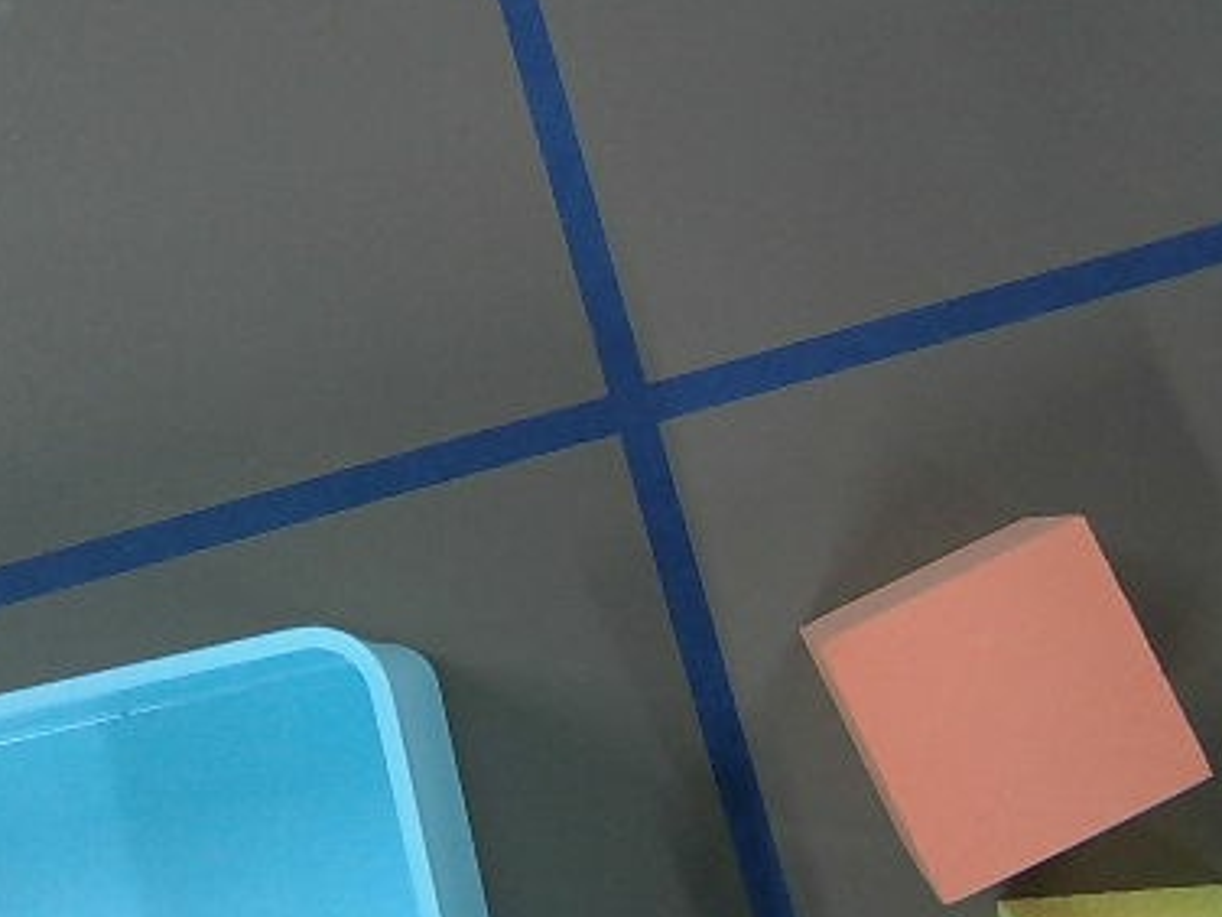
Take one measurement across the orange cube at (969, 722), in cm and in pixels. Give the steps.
Real size ≈ 6.4 cm
Opposite edges: (868, 773), (1144, 635)
Size in pixels = √((1144 - 868)² + (773 - 635)²) = 309 px
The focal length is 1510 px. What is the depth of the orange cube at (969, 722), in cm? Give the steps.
Depth = focal length × real size / size in pixels = 1510 × 6.4 / 309 = 31.3 cm
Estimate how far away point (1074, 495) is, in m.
0.37
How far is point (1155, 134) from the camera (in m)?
0.38
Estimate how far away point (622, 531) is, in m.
0.38
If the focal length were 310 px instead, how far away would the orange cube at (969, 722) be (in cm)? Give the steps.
Depth = focal length × real size / size in pixels = 310 × 6.4 / 309 = 6.4 cm
